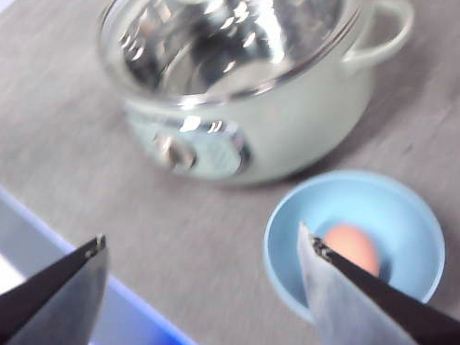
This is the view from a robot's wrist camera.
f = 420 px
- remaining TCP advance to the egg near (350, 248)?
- It's 0.155 m.
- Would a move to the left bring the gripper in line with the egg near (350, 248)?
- nope
